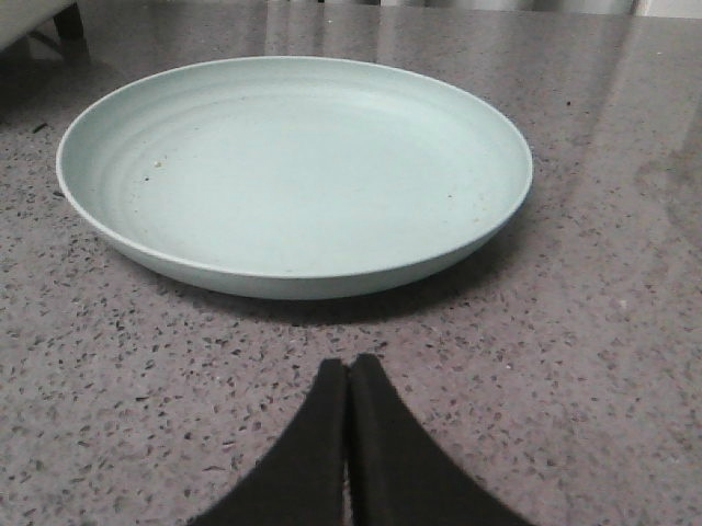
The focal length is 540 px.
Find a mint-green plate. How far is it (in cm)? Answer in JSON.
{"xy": [294, 164], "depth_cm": 27.0}
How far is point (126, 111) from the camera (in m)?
0.269
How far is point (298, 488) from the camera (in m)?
0.068
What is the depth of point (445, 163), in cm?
27.7
